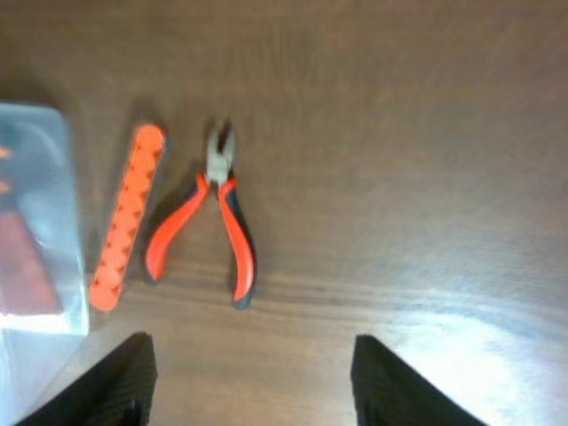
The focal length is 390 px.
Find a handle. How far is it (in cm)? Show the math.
Location: (240, 237)
Opposite edges: (229, 178), (248, 305)
Span in the image = sqrt((248 - 229)^2 + (305 - 178)^2) = 128 px
Real span: about 8.4 cm
Depth = focal length * real span / span in the image = 390 * 8.4 / 128 = 25.6 cm
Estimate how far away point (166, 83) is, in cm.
22.5
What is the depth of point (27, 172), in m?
0.257
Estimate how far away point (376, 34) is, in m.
0.199
